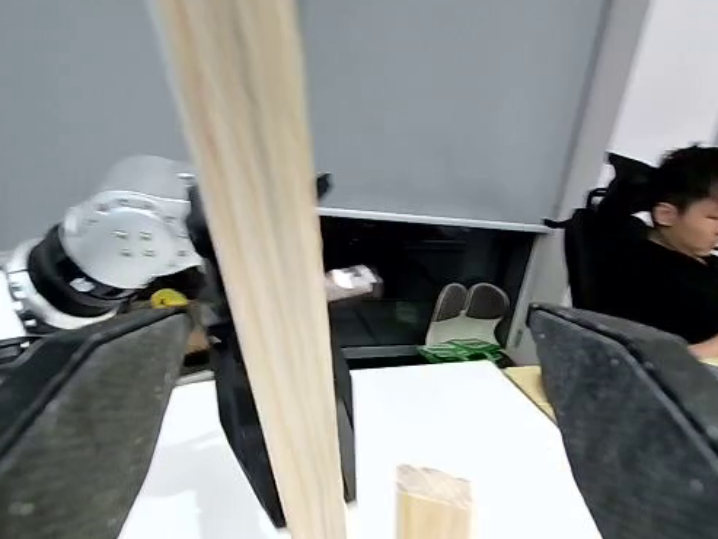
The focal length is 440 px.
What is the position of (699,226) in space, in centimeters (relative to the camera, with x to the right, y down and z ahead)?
(81.1, -10.1, 105.5)

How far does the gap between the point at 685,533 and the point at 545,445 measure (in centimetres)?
61.3

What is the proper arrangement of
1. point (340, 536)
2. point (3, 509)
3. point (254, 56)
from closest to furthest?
point (3, 509), point (254, 56), point (340, 536)

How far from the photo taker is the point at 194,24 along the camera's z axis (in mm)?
68

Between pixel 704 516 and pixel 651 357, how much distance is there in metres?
0.02

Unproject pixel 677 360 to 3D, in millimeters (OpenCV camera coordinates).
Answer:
(47, 13, 65)

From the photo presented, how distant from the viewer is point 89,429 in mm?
65

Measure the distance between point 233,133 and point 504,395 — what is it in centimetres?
69.7

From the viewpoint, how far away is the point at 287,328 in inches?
4.22

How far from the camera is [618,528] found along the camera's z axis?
0.219 ft

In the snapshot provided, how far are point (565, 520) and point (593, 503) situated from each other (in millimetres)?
504

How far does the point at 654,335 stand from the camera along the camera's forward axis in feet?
0.23

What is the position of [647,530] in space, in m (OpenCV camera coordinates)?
(0.041, 0.037, 0.061)

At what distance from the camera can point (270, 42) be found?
0.07 meters

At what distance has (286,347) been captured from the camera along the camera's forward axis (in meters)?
0.11

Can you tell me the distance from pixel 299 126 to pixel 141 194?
0.658ft

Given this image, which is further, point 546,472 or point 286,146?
point 546,472

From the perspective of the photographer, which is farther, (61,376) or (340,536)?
(340,536)

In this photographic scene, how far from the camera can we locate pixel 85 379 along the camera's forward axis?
0.211 feet

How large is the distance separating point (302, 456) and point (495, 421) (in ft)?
1.84

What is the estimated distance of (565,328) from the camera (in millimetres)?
84

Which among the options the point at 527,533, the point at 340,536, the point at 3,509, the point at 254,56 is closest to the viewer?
the point at 3,509
